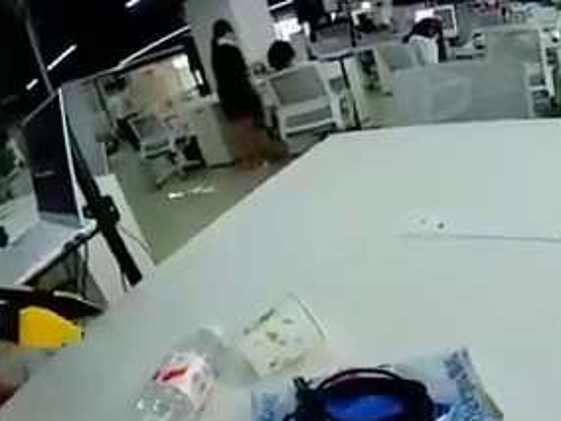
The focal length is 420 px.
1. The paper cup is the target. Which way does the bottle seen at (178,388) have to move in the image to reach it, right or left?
right
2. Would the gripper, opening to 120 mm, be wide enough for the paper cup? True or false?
true
